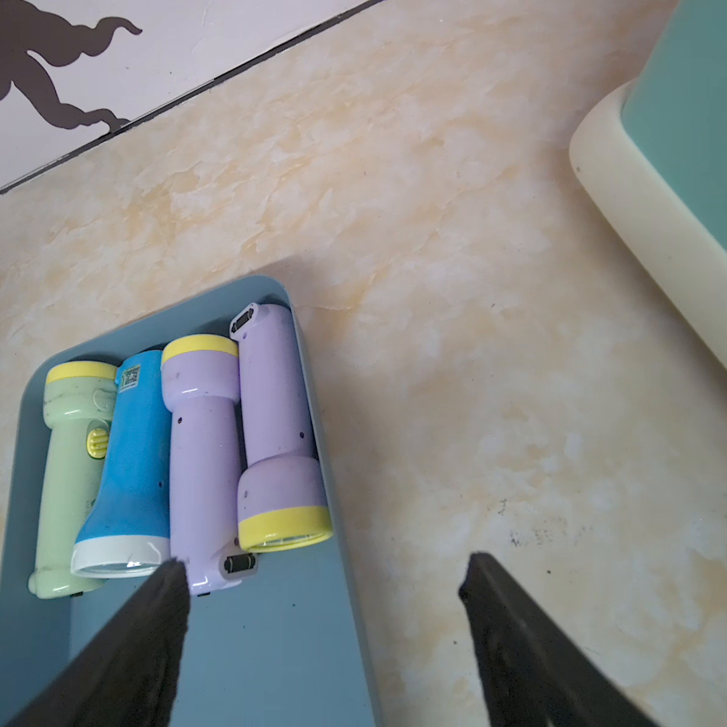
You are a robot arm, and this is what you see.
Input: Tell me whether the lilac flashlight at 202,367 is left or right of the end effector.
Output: left
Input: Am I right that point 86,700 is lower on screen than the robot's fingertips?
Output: yes
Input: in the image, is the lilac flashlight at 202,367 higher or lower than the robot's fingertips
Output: higher
